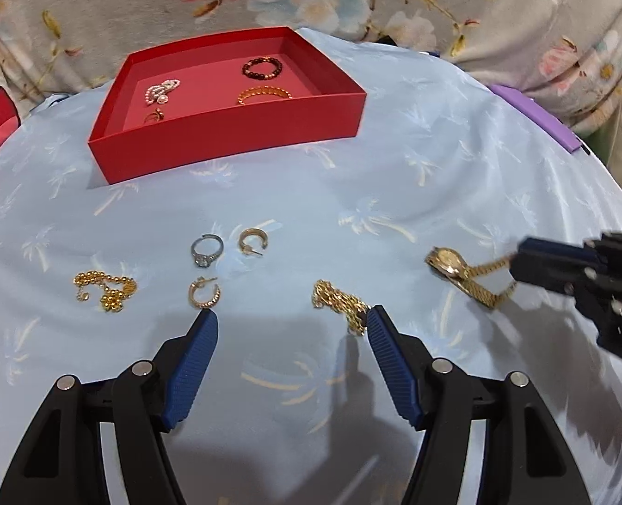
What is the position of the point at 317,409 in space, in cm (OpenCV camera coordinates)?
(0.4, 7.2, 11.7)

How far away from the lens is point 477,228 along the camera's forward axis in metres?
0.197

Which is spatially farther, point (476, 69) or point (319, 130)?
point (476, 69)

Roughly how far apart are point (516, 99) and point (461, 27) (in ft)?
0.676

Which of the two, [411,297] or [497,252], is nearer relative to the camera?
[411,297]

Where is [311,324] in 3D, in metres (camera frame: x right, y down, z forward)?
(0.000, 0.037, 0.144)

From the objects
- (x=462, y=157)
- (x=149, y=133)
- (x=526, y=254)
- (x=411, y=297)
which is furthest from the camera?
(x=462, y=157)

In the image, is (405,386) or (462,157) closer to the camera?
(405,386)

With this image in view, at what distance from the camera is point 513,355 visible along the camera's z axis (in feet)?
0.440

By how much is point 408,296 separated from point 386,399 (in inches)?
2.41

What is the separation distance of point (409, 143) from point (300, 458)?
0.907 ft

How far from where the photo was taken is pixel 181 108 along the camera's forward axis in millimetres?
266

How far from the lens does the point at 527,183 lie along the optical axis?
251 millimetres

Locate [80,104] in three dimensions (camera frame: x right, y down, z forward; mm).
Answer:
(-344, -220, 278)

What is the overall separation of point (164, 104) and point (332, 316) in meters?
0.305

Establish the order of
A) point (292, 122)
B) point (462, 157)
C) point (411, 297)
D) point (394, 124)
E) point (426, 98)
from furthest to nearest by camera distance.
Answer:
point (426, 98) > point (394, 124) > point (462, 157) > point (292, 122) > point (411, 297)

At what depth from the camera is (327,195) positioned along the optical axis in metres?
0.204

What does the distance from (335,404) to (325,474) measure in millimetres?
35

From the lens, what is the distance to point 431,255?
0.575 ft

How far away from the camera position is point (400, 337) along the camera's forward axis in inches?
3.74

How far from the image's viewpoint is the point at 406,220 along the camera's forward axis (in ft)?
0.639

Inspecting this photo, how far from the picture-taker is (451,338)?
14.2 centimetres

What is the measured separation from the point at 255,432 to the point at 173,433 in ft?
0.128
